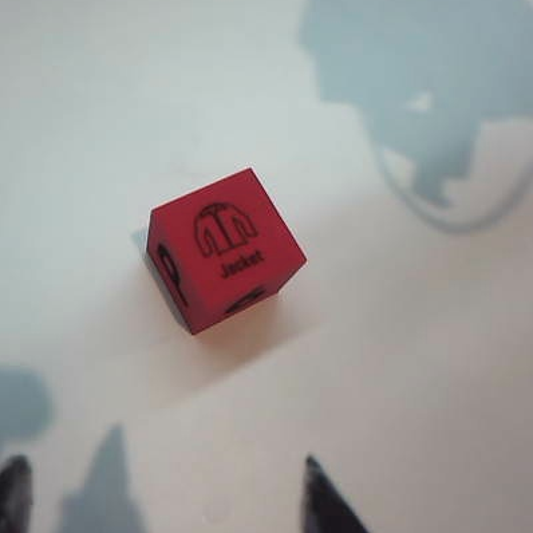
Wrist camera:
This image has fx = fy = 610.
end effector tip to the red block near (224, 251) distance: 6.7 inches
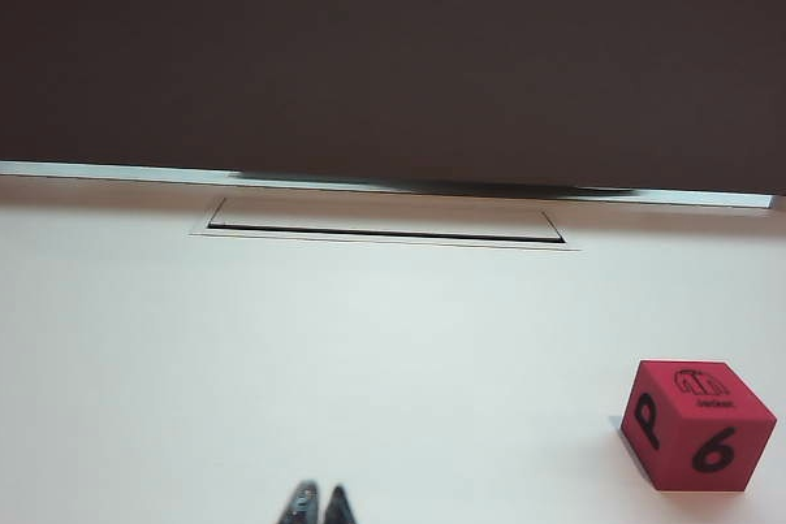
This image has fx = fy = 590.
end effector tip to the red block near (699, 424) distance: 10.7 inches
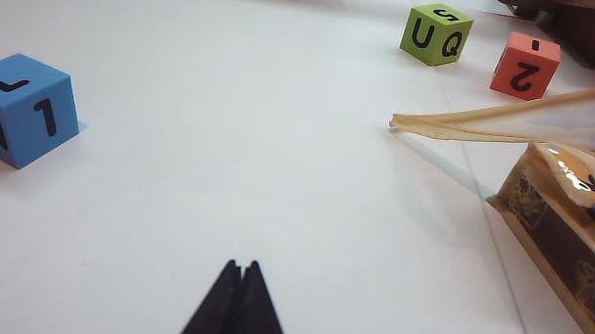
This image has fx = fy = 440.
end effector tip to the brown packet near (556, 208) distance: 9.7 inches
